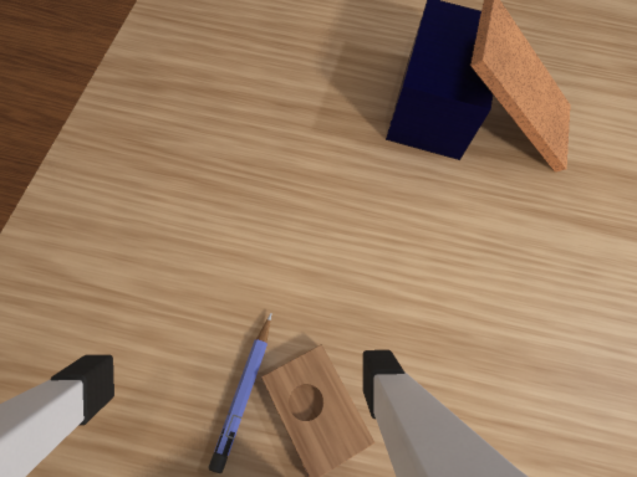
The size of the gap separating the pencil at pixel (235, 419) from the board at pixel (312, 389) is 4 mm.
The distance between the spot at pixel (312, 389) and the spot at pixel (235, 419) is 55 mm.
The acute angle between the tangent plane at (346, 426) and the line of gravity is 90°.
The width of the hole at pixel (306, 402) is 23 mm.
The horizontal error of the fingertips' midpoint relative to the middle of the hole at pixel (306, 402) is 28 mm.
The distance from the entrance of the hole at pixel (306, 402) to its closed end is 7 mm.
